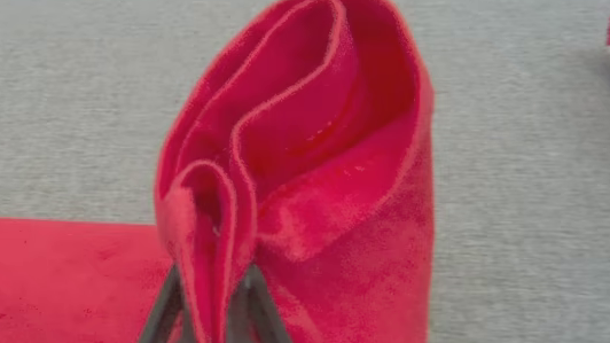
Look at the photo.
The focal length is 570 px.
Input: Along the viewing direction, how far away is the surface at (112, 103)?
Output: 246 millimetres from the camera.
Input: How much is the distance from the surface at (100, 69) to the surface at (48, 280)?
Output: About 130 millimetres.
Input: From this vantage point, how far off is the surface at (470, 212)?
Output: It's about 212 millimetres away.
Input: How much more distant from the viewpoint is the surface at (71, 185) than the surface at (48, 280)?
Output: Roughly 43 millimetres.
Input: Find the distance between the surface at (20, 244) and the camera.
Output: It's 178 millimetres away.
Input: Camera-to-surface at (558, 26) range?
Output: Maybe 303 millimetres.
